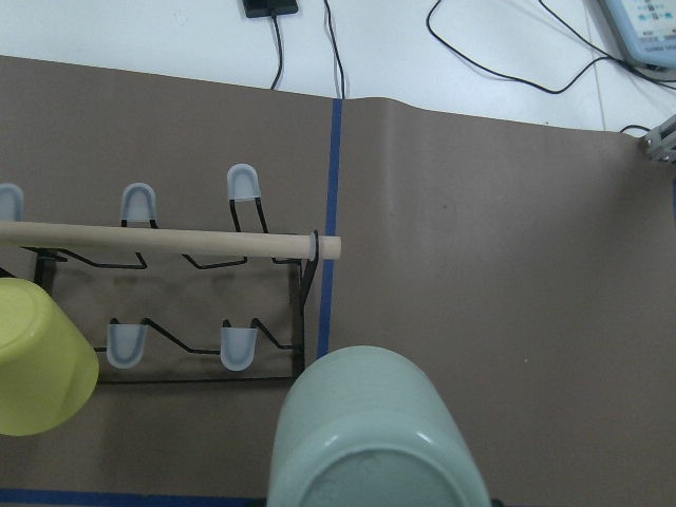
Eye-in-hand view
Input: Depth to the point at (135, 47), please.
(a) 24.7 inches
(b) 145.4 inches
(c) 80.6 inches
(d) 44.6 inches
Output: a
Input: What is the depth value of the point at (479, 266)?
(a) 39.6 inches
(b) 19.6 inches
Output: b
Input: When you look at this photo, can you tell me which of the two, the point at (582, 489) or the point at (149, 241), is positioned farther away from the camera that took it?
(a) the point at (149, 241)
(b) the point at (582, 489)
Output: b
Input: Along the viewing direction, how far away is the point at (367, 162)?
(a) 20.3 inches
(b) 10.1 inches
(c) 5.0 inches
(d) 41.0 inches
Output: a
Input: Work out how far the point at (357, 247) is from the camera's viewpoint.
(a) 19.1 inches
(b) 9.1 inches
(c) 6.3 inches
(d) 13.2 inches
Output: a
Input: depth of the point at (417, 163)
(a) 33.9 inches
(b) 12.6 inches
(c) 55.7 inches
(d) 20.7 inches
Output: d
